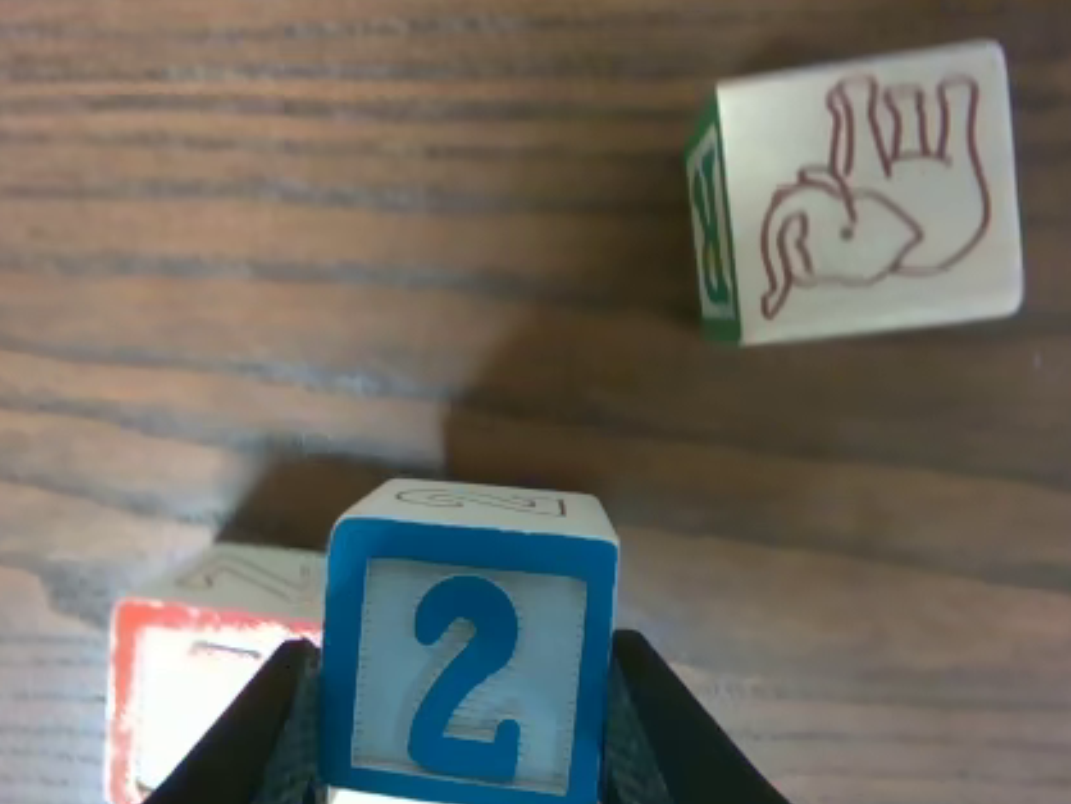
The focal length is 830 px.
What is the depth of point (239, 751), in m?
0.071
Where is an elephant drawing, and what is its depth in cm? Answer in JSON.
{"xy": [864, 195], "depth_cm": 9.1}
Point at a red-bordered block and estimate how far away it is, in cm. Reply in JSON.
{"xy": [185, 695], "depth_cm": 10.5}
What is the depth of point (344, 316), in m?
0.131
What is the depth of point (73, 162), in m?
0.136
